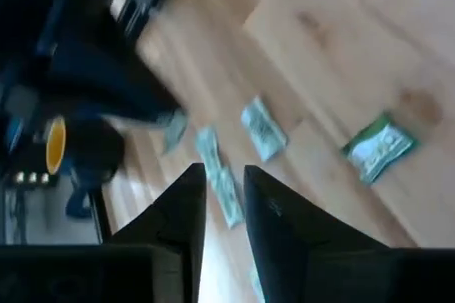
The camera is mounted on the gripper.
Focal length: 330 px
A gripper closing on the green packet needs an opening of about 43 millimeters.
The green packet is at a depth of 237 millimeters.
